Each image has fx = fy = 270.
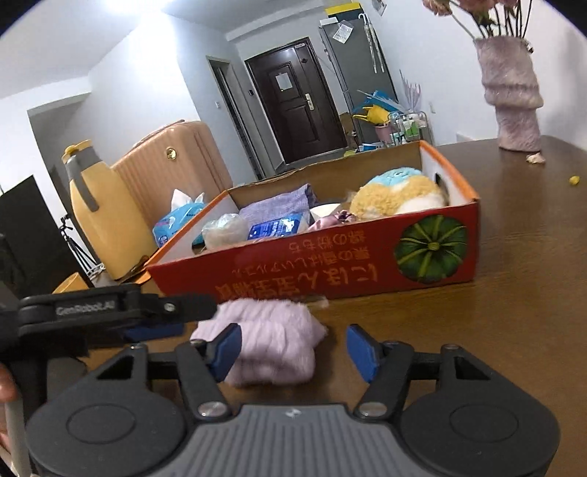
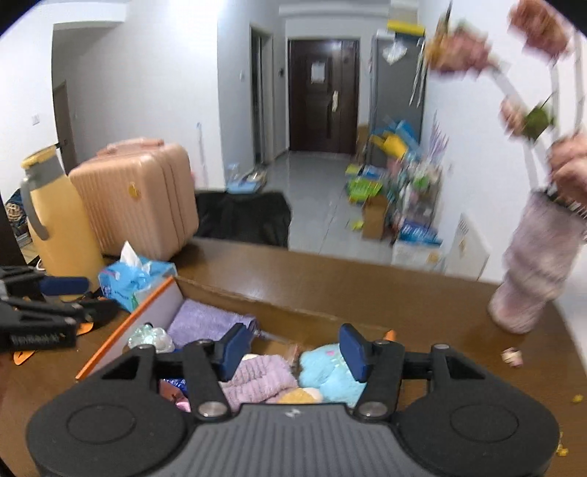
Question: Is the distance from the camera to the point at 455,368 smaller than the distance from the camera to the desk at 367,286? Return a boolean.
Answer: true

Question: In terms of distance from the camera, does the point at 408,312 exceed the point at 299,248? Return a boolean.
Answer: false

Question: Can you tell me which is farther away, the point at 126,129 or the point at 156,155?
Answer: the point at 126,129

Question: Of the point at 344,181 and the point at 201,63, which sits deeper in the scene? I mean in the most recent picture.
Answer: the point at 344,181

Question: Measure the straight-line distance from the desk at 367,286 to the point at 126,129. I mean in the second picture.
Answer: 3389mm

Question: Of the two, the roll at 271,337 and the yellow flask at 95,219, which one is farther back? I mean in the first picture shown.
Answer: the yellow flask

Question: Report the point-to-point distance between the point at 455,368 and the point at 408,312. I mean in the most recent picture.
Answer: 372mm

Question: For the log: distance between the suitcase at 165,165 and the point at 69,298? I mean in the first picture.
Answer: 500mm

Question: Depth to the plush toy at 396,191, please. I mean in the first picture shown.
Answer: 243mm

